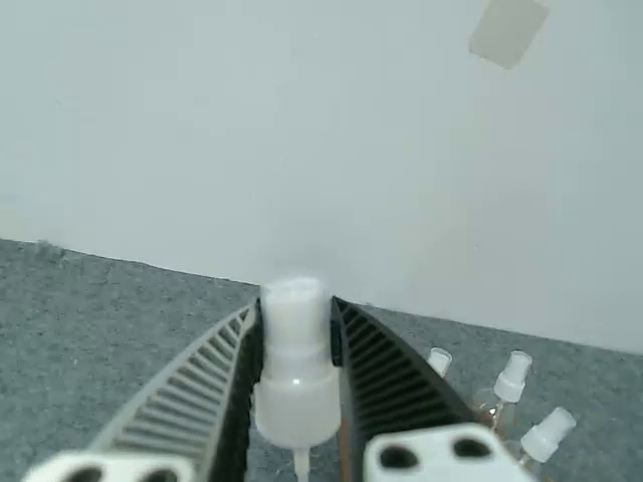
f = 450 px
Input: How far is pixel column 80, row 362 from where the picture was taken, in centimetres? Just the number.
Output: 39.4
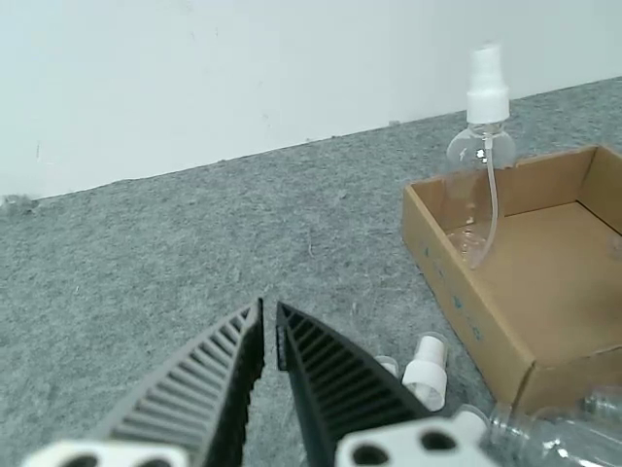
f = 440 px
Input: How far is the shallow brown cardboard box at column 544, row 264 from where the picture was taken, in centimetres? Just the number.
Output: 30.4
